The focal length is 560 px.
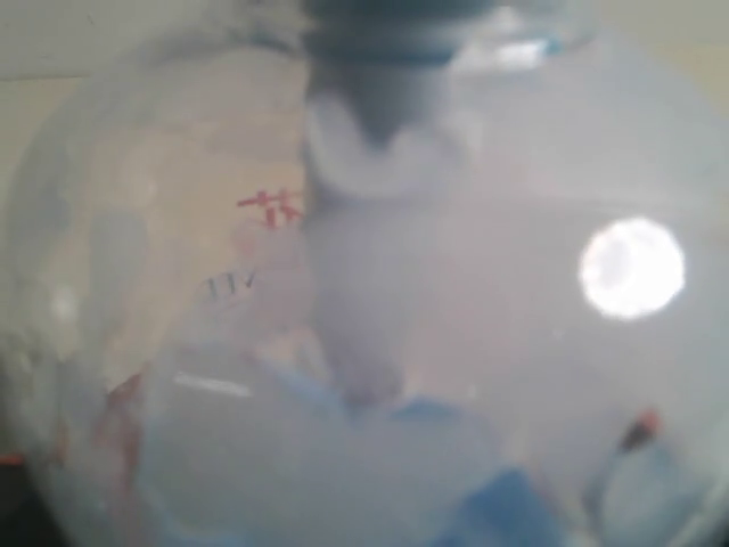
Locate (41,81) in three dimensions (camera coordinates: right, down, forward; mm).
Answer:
(-246, -129, 434)

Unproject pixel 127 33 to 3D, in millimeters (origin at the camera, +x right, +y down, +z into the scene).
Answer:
(-171, -157, 411)

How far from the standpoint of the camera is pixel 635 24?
403 mm

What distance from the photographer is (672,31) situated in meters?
0.407

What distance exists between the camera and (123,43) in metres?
0.417

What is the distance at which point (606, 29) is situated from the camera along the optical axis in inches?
15.67

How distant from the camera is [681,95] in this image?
14.66 inches

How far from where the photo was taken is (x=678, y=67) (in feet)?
1.291

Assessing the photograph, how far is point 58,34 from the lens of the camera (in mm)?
411

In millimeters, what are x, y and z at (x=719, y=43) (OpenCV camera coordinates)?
(260, -150, 413)

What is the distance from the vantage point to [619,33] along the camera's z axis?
0.399 m

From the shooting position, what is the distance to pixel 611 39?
0.394m
